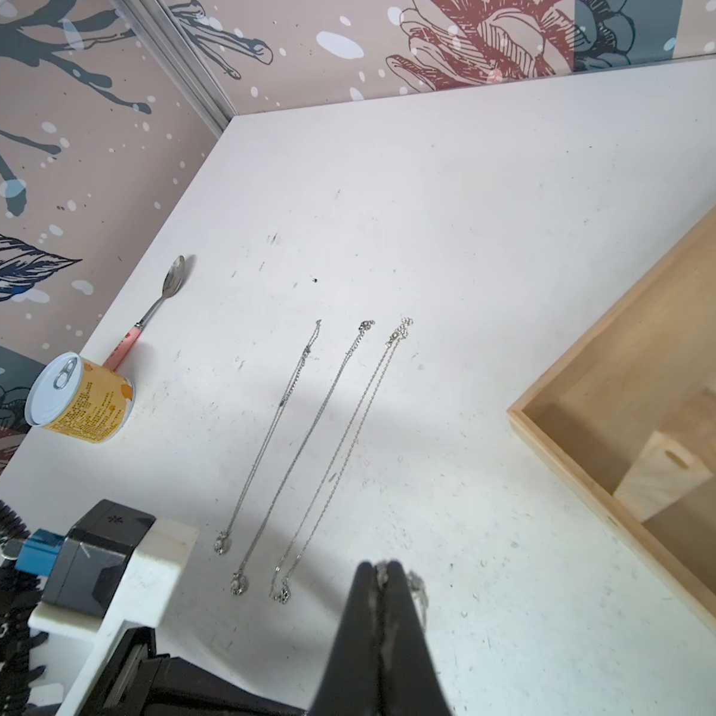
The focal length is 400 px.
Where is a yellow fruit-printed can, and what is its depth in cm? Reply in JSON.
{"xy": [78, 404], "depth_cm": 39.4}
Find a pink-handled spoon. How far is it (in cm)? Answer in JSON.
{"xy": [173, 279], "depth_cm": 50.4}
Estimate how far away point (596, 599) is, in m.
0.221
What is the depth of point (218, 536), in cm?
33.2
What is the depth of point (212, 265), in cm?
49.8
